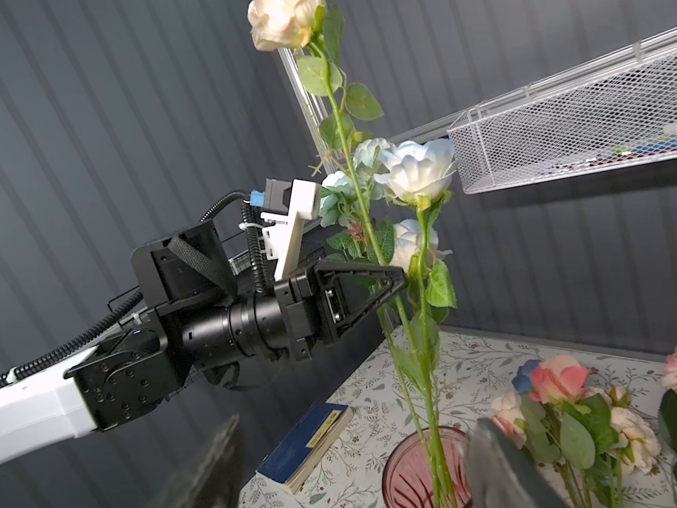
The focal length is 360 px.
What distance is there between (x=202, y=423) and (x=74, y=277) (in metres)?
0.36

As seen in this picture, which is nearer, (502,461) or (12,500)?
(502,461)

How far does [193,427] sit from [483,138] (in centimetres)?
75.8

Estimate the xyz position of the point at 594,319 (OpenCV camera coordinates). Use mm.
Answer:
(489, 116, 662)

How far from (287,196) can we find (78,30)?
634mm

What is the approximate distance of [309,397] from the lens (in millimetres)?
923

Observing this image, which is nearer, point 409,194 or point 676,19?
point 409,194

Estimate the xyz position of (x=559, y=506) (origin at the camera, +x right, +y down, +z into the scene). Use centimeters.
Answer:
(4.1, 4.3, 6.6)

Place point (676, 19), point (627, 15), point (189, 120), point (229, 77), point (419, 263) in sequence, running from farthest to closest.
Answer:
point (229, 77) > point (189, 120) > point (627, 15) > point (676, 19) > point (419, 263)

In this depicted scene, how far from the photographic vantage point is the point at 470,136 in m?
0.57

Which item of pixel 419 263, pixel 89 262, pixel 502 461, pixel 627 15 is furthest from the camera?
pixel 89 262

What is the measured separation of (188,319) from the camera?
1.083 ft

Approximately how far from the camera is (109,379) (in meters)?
0.30

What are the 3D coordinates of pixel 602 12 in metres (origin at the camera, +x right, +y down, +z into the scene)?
(0.361, -0.309, 0.452)

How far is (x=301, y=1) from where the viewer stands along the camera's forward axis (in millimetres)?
264

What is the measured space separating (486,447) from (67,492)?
811 mm

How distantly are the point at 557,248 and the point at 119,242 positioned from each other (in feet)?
2.68

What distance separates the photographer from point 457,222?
78.7cm

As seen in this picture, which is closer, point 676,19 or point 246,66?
point 676,19

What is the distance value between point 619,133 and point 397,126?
43.2cm

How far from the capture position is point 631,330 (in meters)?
0.62

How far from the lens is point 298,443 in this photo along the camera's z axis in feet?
2.51

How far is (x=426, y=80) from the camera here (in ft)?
2.25
